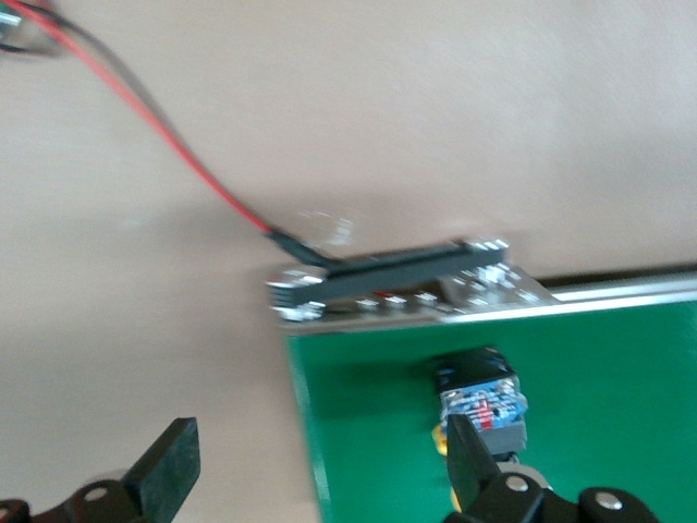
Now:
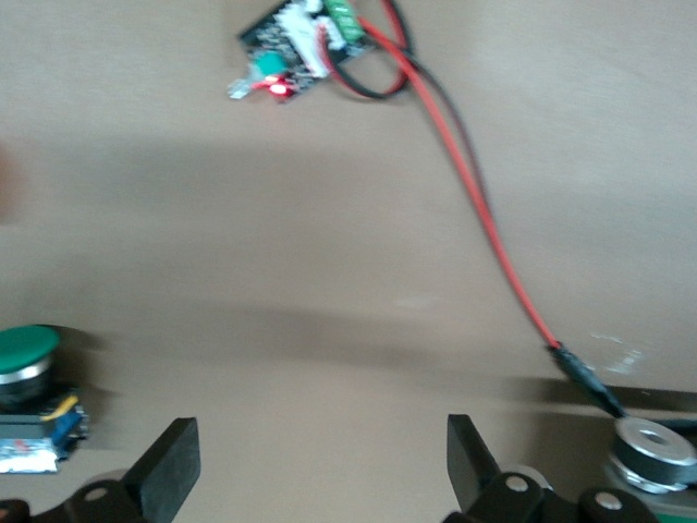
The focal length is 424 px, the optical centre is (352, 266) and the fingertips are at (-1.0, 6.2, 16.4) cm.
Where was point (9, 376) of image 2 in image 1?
out of view
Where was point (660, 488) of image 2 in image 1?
[301, 313]
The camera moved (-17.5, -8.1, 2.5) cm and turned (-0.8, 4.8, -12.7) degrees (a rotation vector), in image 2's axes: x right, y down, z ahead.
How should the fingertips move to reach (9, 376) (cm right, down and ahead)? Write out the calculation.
In image 1: out of view, so can't triangulate
Estimated depth ≈ 21.5 cm
Right of the camera ≈ -17.6 cm
Down from the camera ≈ 5.7 cm
From the fingertips = (right, down, depth) - fingertips = (-17.6, 5.7, 21.5) - (-1.0, 6.2, 16.4) = (-16.6, -0.5, 5.1) cm
Between the fingers? no
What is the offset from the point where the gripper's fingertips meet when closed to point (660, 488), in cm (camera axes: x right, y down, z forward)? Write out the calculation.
In image 1: (301, 313)
Lens distortion: small
Corrected for the turn = (301, 313) rotated by (0.8, -4.8, 12.7) degrees = (256, 291)
Disparity in x = 256 - 660 = -404 px
Pixels from centre = 256 - 352 = -96 px
Depth = (focal length × move right - pixels from centre × move ahead) / disparity = (424 × (-17.5) - (-96) × 2.5) / (-404) = (-7420 - (-240)) / (-404) = -7180 / (-404) = 17.8 cm
Right of the camera ≈ 13.1 cm
Down from the camera ≈ 9.4 cm
From the fingertips = (right, down, depth) - fingertips = (13.1, 9.4, 17.8) - (-1.0, 6.2, 16.4) = (14.1, 3.2, 1.4) cm
Between the fingers? no
